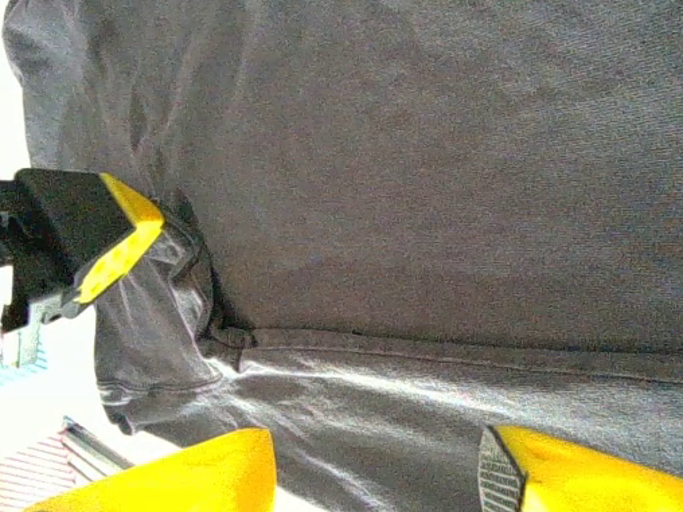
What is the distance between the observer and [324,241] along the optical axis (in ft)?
0.838

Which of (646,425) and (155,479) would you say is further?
(646,425)

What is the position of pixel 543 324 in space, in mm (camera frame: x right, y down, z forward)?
(73, 25, 186)

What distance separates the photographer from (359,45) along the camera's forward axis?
0.691 feet

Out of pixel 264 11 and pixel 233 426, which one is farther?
pixel 233 426

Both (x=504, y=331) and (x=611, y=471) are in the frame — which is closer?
(x=611, y=471)

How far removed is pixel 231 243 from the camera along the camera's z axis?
314mm

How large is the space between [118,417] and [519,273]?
469mm

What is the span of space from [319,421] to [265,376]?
48 millimetres

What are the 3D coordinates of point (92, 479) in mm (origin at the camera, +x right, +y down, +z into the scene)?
(-317, 284, 685)

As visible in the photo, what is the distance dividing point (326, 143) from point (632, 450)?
0.562 ft

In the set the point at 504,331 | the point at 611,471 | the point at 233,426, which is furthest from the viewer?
the point at 233,426

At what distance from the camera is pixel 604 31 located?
0.486 ft

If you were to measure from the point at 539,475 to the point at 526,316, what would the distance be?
128 millimetres

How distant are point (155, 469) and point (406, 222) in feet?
0.516

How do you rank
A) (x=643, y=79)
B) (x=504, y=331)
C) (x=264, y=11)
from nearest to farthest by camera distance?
(x=643, y=79) → (x=504, y=331) → (x=264, y=11)

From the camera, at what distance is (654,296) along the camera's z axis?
15.7 cm

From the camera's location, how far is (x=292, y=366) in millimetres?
302

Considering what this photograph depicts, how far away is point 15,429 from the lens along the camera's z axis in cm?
69.2

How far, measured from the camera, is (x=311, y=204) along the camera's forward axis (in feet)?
0.840

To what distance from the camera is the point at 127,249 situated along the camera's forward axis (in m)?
0.268

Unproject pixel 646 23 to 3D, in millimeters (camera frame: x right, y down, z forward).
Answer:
(84, -64, 140)

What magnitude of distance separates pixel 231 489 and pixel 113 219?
217mm
